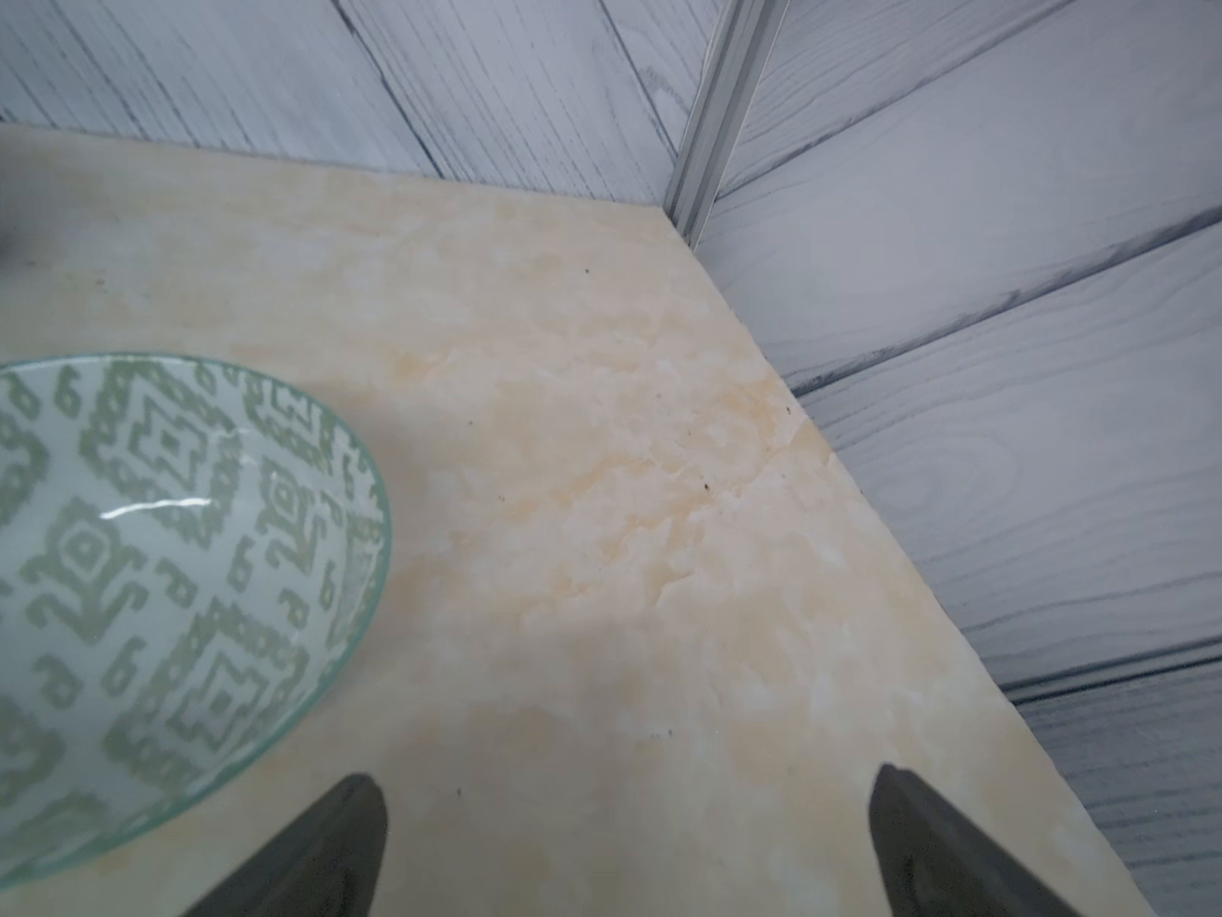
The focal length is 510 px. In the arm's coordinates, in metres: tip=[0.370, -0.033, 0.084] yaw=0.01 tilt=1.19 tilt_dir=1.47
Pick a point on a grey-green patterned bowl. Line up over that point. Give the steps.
Grey-green patterned bowl: at (108, 571)
Where the gripper would land: (563, 842)
Error right in the picture ≈ -0.136 m
Error up in the picture ≈ 0.050 m
Picture right, in the arm's axes = (cos(yaw), sin(yaw)) = (cos(0.01), sin(0.01)) = (1.000, 0.010)
Picture up, in the arm's axes = (-sin(yaw), cos(yaw)) = (-0.010, 1.000)
Move = error right * picture right + error up * picture up = -0.136 * (1.000, 0.010) + 0.050 * (-0.010, 1.000) = (-0.137, 0.049) m
Goal = tip + move = (0.370, -0.033) + (-0.137, 0.049) = (0.233, 0.016) m
Distance to move = sqrt((-0.137)^2 + 0.049^2) = 0.145 m
Lined up to begin with (within 0.02 m)? 0.145 >= 0.02, so no
